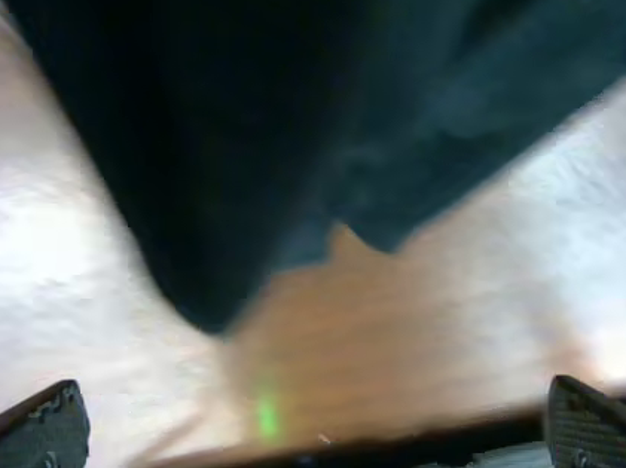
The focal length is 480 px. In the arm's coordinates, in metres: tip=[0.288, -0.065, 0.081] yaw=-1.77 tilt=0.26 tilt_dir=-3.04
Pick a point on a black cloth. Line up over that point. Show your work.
Black cloth: pixel (287, 100)
Going straight down, the gripper lands at: (298, 160)
Error right in the picture ≈ -0.004 m
Error up in the picture ≈ 0.023 m
Picture right, in the arm's axes = (cos(yaw), sin(yaw)) = (cos(-1.77), sin(-1.77)) = (-0.198, -0.980)
Picture up, in the arm's axes = (-sin(yaw), cos(yaw)) = (0.980, -0.198)
Move = error right × picture right + error up × picture up = -0.004 × (-0.198, -0.980) + 0.023 × (0.980, -0.198) = (0.023, -0.001) m
Goal = tip + move = (0.288, -0.065) + (0.023, -0.001) = (0.311, -0.066) m
Length of the move = √(0.023² + (-0.001)²) = 0.023 m
Lined up before moving (within 0.02 m)? 0.023 ≥ 0.02, so no
